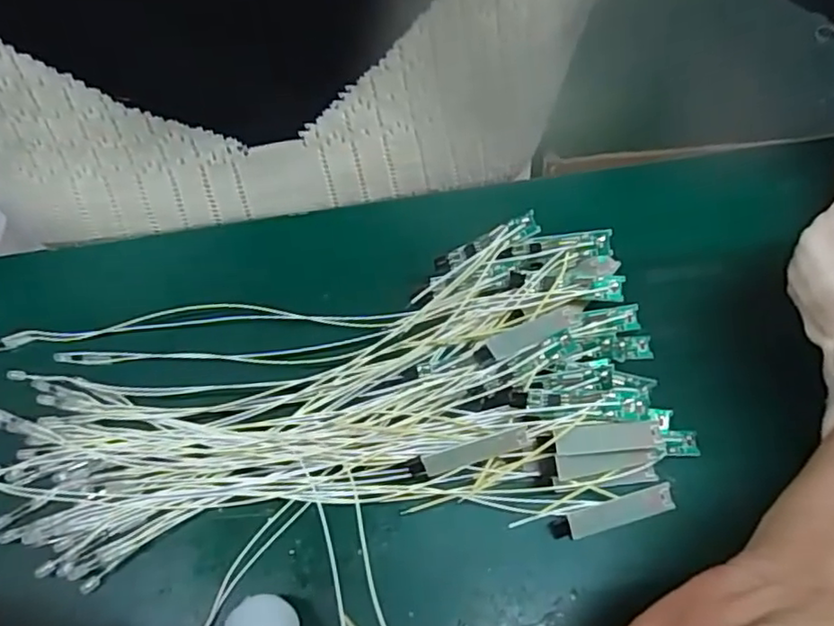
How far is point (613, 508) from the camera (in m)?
0.183
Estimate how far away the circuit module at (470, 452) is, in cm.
18.4
